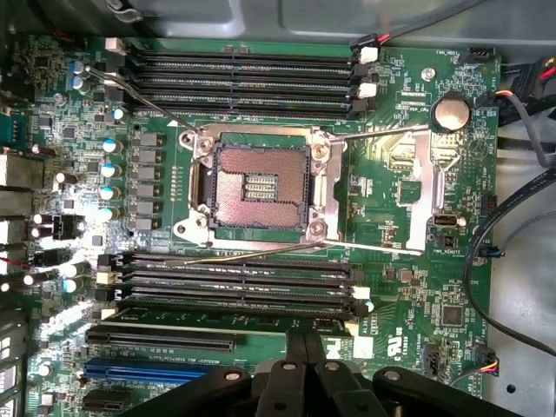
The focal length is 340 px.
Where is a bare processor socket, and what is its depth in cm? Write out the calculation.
Pixel: (259, 186)
Edge pixels: (213, 185), (307, 189)
Apparent span = √((307 - 213)² + (189 - 185)²) = 94 px
Actual span ≈ 5.8 cm
Distance = focal length · actual span / apparent span = 340 · 5.8 / 94 = 21.0 cm
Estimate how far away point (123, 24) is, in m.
0.204
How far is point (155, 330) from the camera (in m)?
0.209
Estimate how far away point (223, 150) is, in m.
0.210
